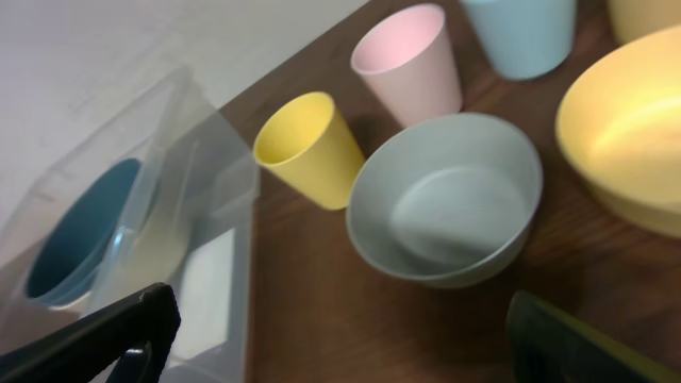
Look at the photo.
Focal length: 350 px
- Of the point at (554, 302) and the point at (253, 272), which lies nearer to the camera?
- the point at (554, 302)
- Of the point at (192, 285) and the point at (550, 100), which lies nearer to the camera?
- the point at (550, 100)
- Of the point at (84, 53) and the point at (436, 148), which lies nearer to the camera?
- the point at (436, 148)
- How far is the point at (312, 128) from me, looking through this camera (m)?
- 0.307 m
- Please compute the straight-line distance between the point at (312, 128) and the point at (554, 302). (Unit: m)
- 0.218 m
